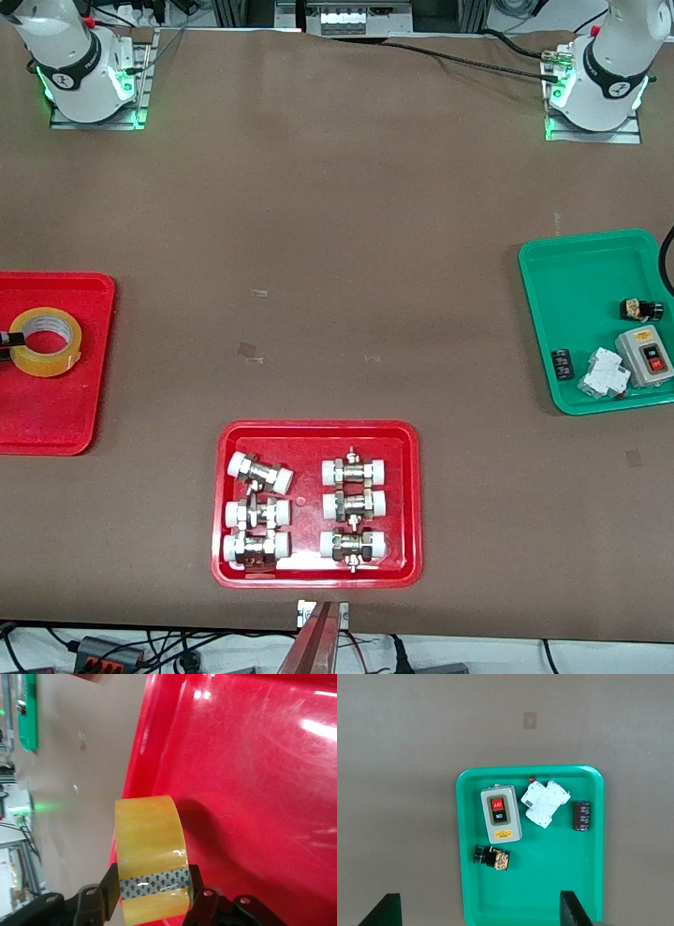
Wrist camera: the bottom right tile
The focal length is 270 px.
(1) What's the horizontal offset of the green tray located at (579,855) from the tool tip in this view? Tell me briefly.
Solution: That's 161 mm to the right.
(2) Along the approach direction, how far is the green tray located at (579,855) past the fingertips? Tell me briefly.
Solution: About 334 mm.
